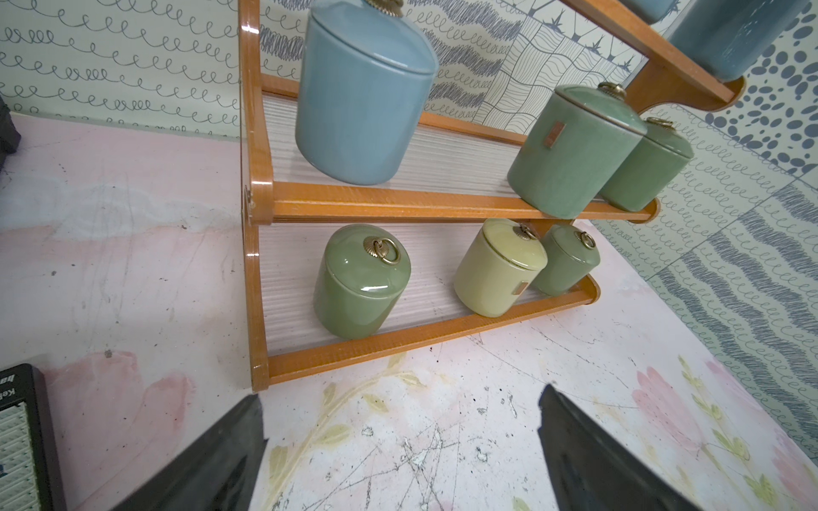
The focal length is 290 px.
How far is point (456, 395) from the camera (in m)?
0.297
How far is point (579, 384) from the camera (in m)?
0.368
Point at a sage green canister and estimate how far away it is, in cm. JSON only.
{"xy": [364, 270], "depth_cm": 22.2}
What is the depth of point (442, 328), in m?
0.313
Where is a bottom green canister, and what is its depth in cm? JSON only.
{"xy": [569, 245], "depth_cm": 37.9}
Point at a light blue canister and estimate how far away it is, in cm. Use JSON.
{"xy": [370, 64], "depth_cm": 13.8}
